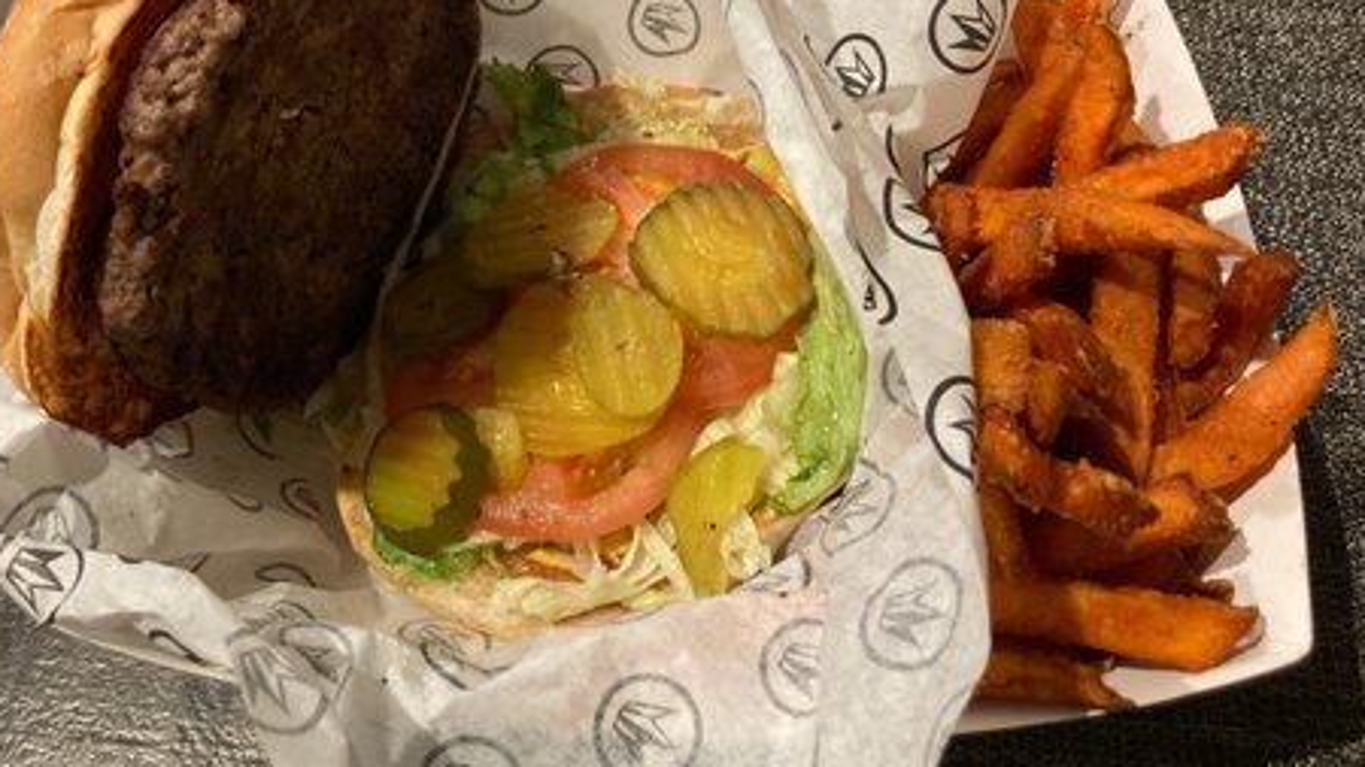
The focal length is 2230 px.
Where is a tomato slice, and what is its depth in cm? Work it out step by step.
Location: (605, 507)
Endpoints: (489, 532), (702, 428)
Apparent size = √((702 - 489)² + (532 - 428)²) = 237 px
Physical size ≈ 4.8 cm
Distance from the camera = focal length × physical size / apparent size = 2230 × 4.8 / 237 = 45.2 cm
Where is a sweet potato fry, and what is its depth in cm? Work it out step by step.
Location: (1069, 222)
Endpoints: (926, 207), (1251, 250)
Apparent size = √((1251 - 926)² + (250 - 207)²) = 328 px
Physical size ≈ 6.3 cm
Distance from the camera = focal length × physical size / apparent size = 2230 × 6.3 / 328 = 42.8 cm
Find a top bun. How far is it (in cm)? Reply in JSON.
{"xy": [89, 83], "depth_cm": 39.7}
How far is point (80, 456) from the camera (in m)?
0.451
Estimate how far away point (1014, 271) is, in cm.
42.8
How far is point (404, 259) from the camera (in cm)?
49.5
